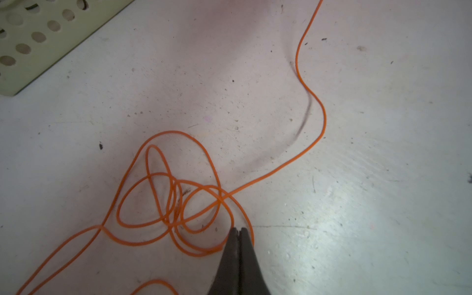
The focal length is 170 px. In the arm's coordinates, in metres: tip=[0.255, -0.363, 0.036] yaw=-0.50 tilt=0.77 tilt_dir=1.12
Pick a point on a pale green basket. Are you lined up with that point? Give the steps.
Pale green basket: pixel (43, 27)
Spot straight below the gripper: (237, 231)
Error right in the image: about -0.160 m
Error up in the image: about 0.149 m
Image right, in the arm's axes = (cos(yaw), sin(yaw)) = (cos(-0.50), sin(-0.50)) = (0.878, -0.479)
Image up, in the arm's axes = (-sin(yaw), cos(yaw)) = (0.479, 0.878)
Move = error right * image right + error up * image up = -0.160 * (0.878, -0.479) + 0.149 * (0.479, 0.878) = (-0.069, 0.207) m
Target = tip + move = (0.255, -0.363) + (-0.069, 0.207) = (0.186, -0.156) m
Length of the move = sqrt((-0.069)^2 + 0.207^2) = 0.218 m
Lined up (within 0.02 m)? 0.218 >= 0.02, so no
